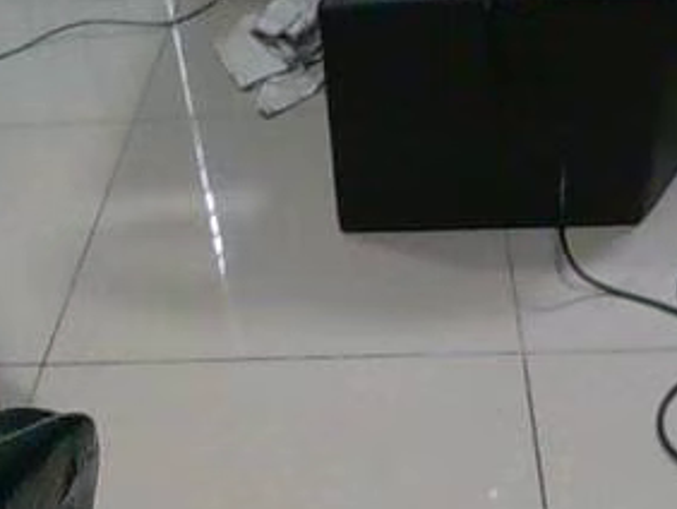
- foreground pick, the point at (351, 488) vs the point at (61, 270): point at (351, 488)
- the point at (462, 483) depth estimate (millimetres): 888
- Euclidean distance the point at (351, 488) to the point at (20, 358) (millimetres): 420
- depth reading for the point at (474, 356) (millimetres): 1009
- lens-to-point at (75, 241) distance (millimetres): 1236
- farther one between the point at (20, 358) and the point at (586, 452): point at (20, 358)
